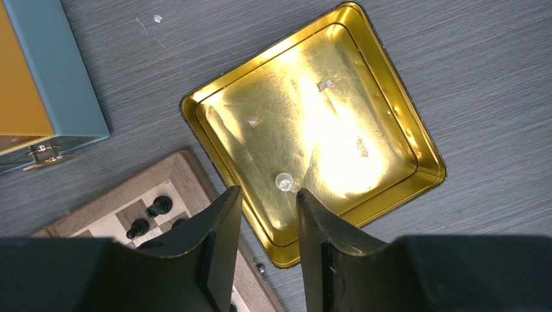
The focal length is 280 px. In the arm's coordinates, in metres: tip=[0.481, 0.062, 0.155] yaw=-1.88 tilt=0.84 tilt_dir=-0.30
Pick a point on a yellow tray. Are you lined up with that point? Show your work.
Yellow tray: pixel (307, 114)
Going straight down, the gripper lands at: (270, 172)
Error right in the image ≈ 0.037 m
Error up in the image ≈ 0.058 m
Image right, in the arm's axes = (cos(yaw), sin(yaw)) = (cos(-1.88), sin(-1.88)) = (-0.304, -0.953)
Image up, in the arm's axes = (-sin(yaw), cos(yaw)) = (0.953, -0.304)
Move = error right * image right + error up * image up = 0.037 * (-0.304, -0.953) + 0.058 * (0.953, -0.304) = (0.044, -0.053) m
New position = tip + move = (0.481, 0.062) + (0.044, -0.053) = (0.525, 0.009) m
Distance to move = sqrt(0.044^2 + (-0.053)^2) = 0.069 m
Lined up (within 0.02 m)? 0.069 >= 0.02, so no
